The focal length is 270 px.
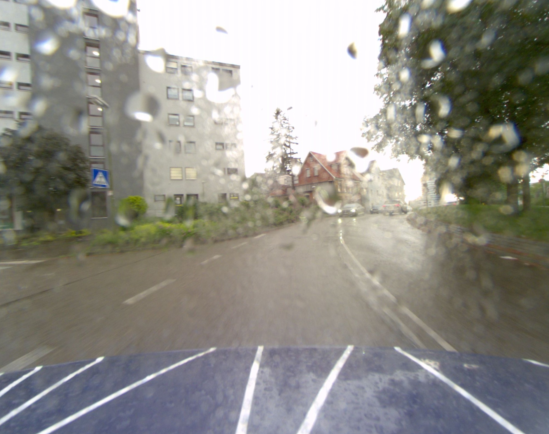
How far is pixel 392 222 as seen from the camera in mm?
18454

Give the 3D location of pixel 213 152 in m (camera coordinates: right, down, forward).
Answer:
(-6.61, -6.82, 27.90)

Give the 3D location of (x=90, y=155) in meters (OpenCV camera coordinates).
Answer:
(-16.63, -5.55, 23.03)

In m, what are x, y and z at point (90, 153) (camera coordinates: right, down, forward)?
(-16.67, -5.72, 23.07)

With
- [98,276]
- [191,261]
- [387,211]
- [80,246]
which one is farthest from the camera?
[387,211]

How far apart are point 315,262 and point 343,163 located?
127 feet

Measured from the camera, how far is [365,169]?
173ft

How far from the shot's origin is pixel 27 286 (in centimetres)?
626

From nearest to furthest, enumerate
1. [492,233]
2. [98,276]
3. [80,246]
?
[98,276]
[492,233]
[80,246]

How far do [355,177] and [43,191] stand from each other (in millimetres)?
42238

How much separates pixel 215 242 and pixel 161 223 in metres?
4.63

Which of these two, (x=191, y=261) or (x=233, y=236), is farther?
(x=233, y=236)

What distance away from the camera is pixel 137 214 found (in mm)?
22030

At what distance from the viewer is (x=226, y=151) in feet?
93.7

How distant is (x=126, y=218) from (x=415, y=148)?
21610 mm

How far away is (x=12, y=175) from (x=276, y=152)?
49728 millimetres

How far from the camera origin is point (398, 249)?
954 cm

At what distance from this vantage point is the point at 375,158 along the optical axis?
177 ft

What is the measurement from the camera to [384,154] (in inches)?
647

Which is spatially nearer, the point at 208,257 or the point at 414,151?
the point at 208,257

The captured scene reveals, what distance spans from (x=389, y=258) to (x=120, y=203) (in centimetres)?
2379

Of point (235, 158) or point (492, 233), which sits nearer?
point (492, 233)

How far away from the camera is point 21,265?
910cm
